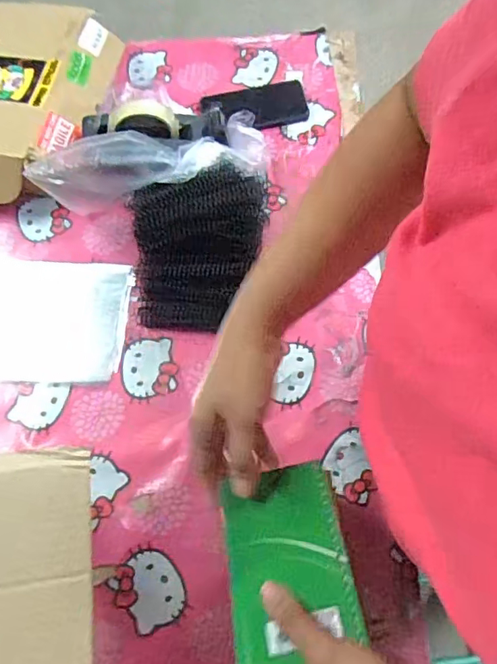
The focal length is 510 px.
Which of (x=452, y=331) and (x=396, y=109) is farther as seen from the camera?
(x=396, y=109)

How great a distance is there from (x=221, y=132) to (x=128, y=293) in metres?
0.254

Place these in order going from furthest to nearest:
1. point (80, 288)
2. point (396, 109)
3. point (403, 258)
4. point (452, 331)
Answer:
point (80, 288), point (396, 109), point (403, 258), point (452, 331)

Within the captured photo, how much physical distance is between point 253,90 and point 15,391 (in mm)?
555

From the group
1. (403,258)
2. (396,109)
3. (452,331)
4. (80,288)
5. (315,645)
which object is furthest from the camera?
(80,288)

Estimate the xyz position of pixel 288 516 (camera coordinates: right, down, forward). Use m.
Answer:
(0.029, 0.135, 0.387)

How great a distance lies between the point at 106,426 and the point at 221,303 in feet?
0.699

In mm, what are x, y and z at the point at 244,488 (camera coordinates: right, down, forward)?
(-3, 116, 389)

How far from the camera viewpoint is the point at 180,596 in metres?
0.591

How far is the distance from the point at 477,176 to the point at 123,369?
0.541m

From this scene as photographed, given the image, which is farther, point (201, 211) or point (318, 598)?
point (201, 211)

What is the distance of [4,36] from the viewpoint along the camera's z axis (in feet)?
2.457

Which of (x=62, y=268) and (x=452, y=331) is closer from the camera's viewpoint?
(x=452, y=331)

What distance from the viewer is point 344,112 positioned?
781mm

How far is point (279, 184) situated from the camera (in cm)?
74.0

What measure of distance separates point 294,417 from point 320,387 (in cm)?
5.1

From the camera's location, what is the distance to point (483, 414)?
20.9cm

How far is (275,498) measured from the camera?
0.392 meters

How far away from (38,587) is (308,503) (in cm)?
19.4

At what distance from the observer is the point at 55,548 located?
37.0 cm

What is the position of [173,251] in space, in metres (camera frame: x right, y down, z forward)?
(-0.097, -0.104, 0.653)

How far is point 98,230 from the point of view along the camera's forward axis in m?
0.735

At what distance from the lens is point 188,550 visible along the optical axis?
23.86 inches
